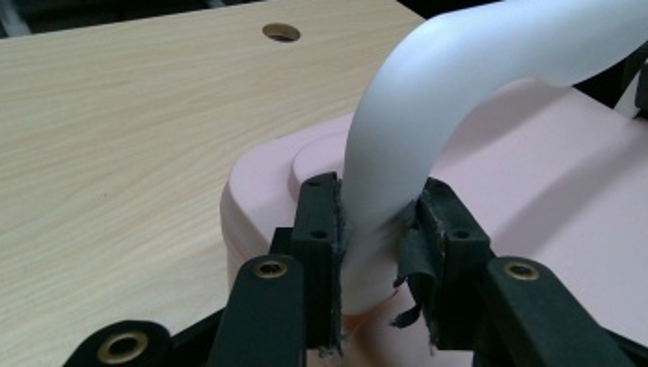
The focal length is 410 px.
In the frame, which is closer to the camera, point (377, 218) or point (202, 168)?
point (377, 218)

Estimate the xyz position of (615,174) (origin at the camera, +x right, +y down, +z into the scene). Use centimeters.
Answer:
(13.0, -0.4, 17.5)

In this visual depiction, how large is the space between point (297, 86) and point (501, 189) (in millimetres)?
328

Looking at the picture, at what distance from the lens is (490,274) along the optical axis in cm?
6.7

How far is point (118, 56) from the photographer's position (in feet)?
1.421

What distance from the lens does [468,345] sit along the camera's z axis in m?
0.077

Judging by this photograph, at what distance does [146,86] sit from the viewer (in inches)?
16.06

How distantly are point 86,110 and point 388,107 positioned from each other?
1.223ft

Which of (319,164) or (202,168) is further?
(202,168)

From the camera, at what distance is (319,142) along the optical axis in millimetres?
141

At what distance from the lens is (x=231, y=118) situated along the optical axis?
1.304 ft

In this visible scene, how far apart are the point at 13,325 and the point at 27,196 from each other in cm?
10.1

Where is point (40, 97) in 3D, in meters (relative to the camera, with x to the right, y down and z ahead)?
(-0.255, -0.077, 0.371)

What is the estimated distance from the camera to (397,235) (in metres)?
0.091

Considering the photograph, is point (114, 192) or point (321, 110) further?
point (321, 110)

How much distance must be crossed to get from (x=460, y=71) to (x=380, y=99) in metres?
0.016

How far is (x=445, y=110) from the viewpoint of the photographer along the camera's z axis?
0.078 meters

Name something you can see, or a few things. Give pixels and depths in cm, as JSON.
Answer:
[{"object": "handle", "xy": [501, 49], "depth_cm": 8.1}]
